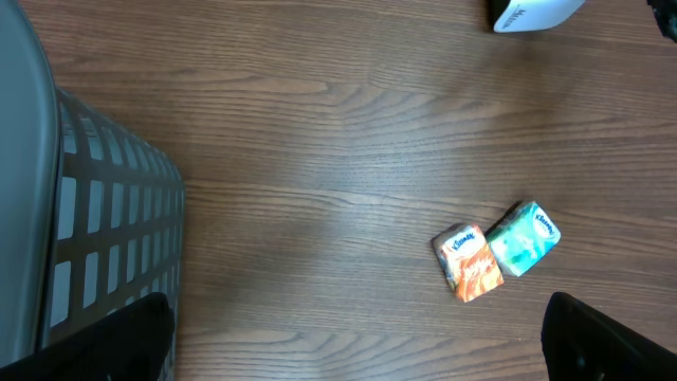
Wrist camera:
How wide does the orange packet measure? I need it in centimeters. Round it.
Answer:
Around 5 centimetres
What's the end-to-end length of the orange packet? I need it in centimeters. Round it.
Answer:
Around 8 centimetres
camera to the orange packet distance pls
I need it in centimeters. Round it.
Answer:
Around 38 centimetres
